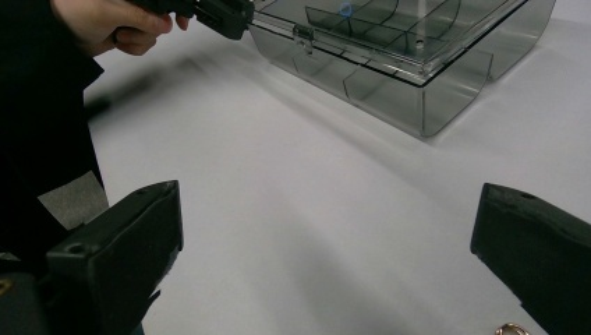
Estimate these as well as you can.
- Let me know the depth of the surface at 402,20.
- approx. 26.5cm
- Is the surface at 140,222 less than 3cm away from where the picture was taken?
- no
- I'm trying to figure out how much farther back the surface at 335,154 is than the surface at 528,300. Any idea?
- approx. 12.6cm
- Which lies at the greater depth: the surface at 474,66 or the surface at 385,311?
- the surface at 474,66
- The surface at 184,145 is how far from the camera?
- approx. 25.6cm
- How much distance lies between the surface at 474,66 and the surface at 140,222, point to point?
- approx. 17.8cm
